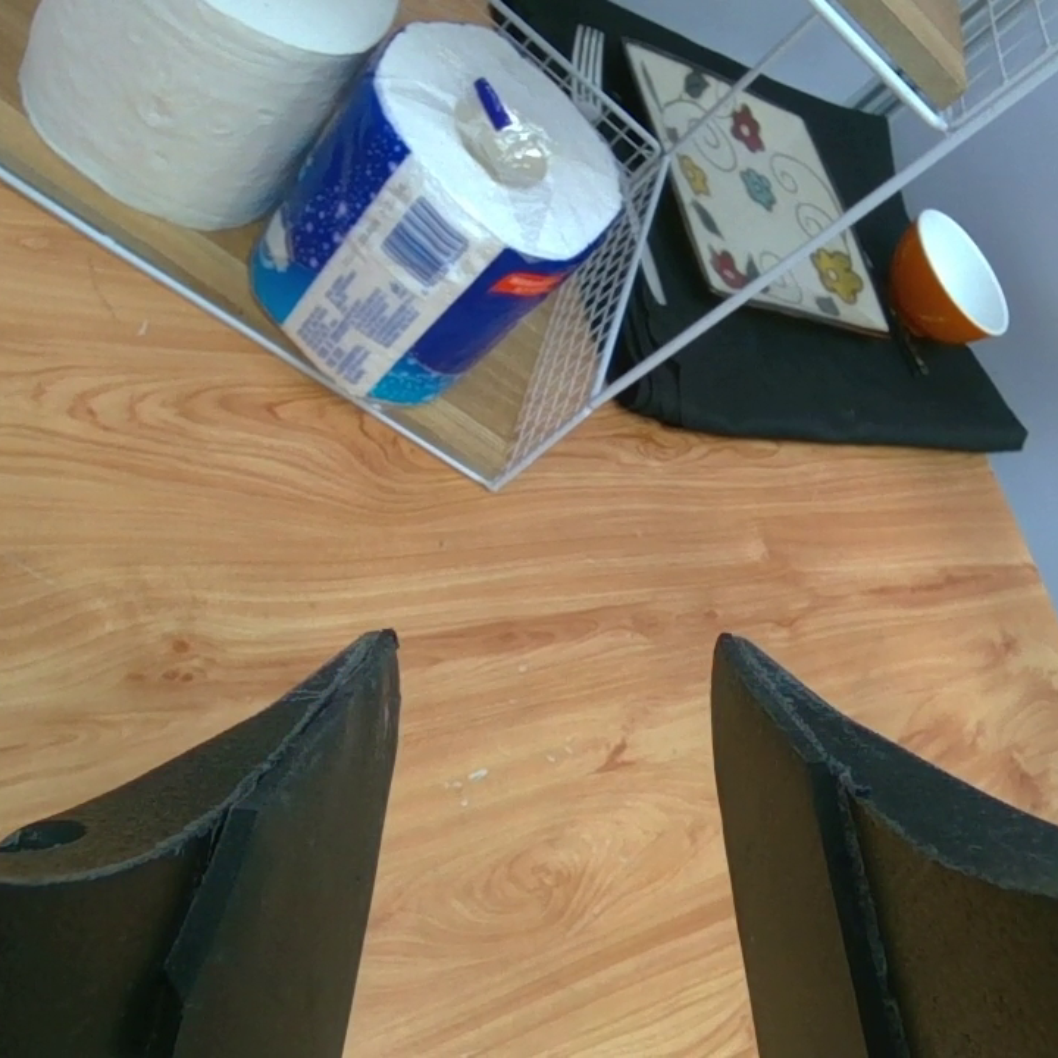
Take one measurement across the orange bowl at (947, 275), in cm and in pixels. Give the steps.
True size ≈ 10.3 cm
Opposite edges: (910, 224), (969, 341)
Size in the image = √((969 − 910)² + (341 − 224)²) = 131 px
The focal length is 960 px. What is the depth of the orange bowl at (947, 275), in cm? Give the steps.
Distance from the camera = focal length × true size ÷ size in the image = 960 × 10.3 ÷ 131 = 75.5 cm
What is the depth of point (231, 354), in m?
0.39
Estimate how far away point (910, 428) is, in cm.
70.2
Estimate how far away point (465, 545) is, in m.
0.42
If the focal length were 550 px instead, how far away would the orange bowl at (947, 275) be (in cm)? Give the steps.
Distance from the camera = focal length × true size ÷ size in the image = 550 × 10.3 ÷ 131 = 43.2 cm
